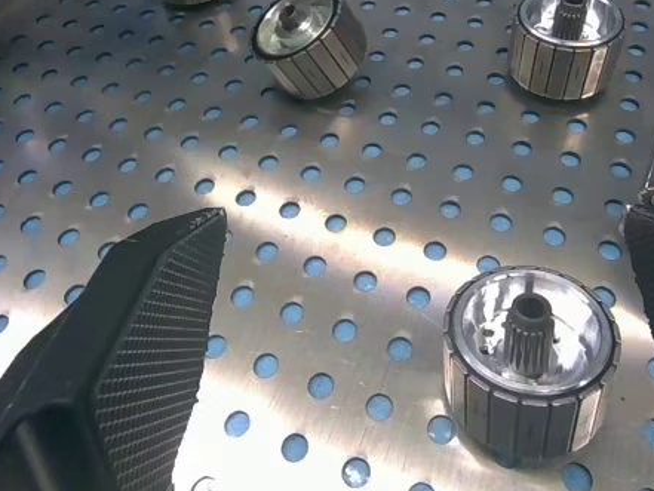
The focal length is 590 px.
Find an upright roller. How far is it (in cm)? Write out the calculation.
Location: (530, 359)
Edge pixels: (531, 267), (531, 463)
Size in pixels = 463 − 267 = 196 px
True size ≈ 4.3 cm
Distance = focal length × true size ÷ size in pixels = 590 × 4.3 ÷ 196 = 12.9 cm
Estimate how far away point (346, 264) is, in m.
0.180
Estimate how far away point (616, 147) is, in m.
0.202
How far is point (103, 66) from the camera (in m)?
0.256
